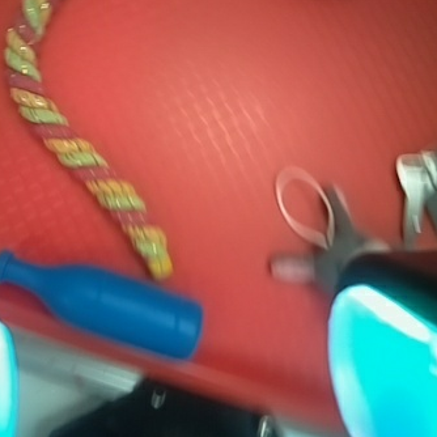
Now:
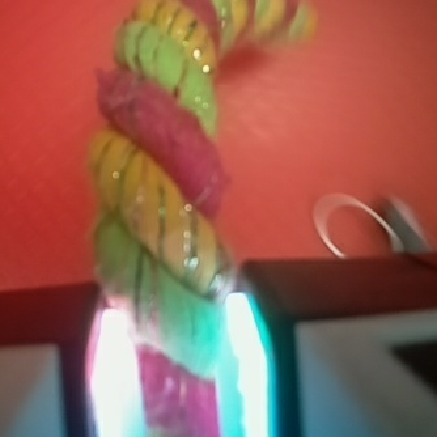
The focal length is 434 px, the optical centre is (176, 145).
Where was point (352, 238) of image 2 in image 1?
[299, 209]
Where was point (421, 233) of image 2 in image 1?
[350, 217]
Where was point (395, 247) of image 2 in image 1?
[330, 222]
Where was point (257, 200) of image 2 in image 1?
[235, 165]
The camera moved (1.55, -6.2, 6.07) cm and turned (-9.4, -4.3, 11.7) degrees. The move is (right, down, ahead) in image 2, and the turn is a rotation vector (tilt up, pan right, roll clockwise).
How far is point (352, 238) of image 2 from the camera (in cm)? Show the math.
Same point in image 1: (299, 209)
Lens distortion: small
Without the rotation = (299, 209) rotated by (9.4, 4.3, -11.7) degrees = (337, 108)
Parallax in y = 108 - 238 = -130 px
Pixels from centre = 108 - 145 = -37 px
Depth = (focal length * move down - pixels from centre * move ahead) / parallax = (434 * (-6.2) - (-37) * 6.07) / (-130) = (-2690.8 - (-224.59)) / (-130) = -2466.21 / (-130) = 19.0 cm
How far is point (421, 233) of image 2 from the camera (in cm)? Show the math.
Same point in image 1: (350, 217)
Lens distortion: too large to triangulate
Estimated depth ~ 18.9 cm
